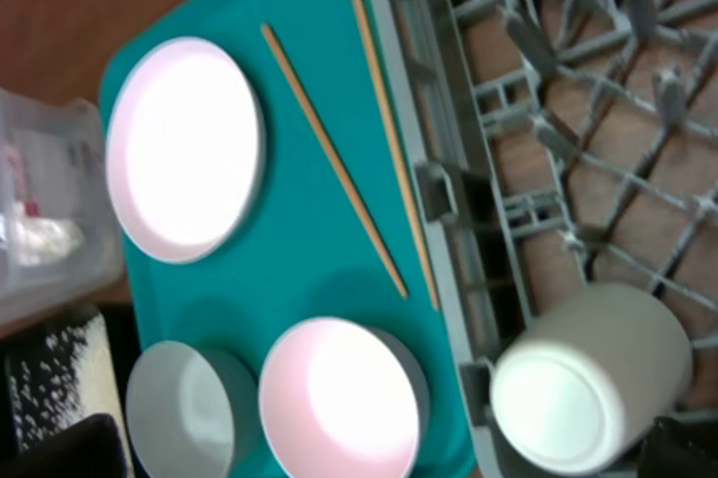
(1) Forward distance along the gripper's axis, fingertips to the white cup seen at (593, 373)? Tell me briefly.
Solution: 3.7 inches or so.
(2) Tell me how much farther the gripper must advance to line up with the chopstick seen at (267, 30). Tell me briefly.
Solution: The chopstick seen at (267, 30) is 15.2 inches ahead.
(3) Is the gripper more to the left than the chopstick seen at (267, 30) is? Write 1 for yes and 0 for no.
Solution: 0
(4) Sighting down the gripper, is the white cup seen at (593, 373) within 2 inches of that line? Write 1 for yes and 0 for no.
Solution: 0
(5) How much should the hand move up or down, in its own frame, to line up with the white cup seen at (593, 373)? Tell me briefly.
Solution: It's 2.3 inches down in the gripper's frame.
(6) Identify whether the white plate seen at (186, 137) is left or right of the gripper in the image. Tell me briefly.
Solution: The white plate seen at (186, 137)? left.
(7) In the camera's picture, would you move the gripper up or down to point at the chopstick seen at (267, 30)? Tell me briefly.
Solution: Direction: up.
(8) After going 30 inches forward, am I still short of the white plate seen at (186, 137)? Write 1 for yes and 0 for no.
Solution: 0
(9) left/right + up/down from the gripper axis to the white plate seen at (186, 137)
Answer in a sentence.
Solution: It's 6.7 inches left and 1.5 inches down in the gripper's frame.
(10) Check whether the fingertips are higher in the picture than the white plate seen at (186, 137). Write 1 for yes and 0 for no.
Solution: 0.
